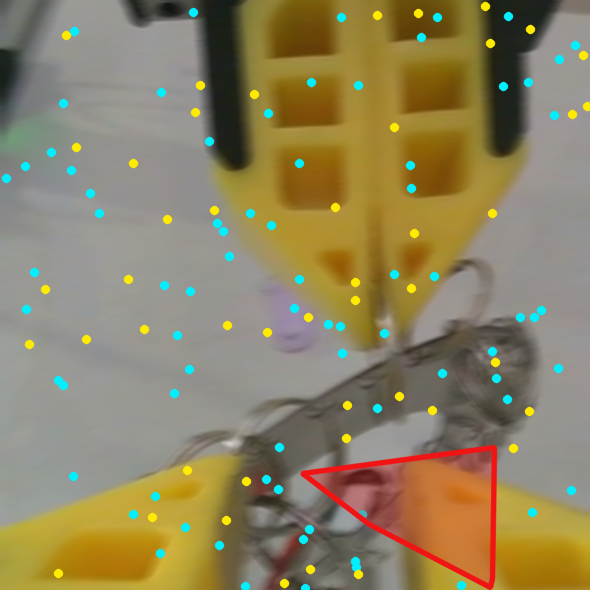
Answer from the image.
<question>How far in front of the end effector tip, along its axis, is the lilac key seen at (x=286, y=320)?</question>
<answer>22.7 centimetres</answer>
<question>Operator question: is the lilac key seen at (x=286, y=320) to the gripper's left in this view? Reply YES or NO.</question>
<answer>YES</answer>
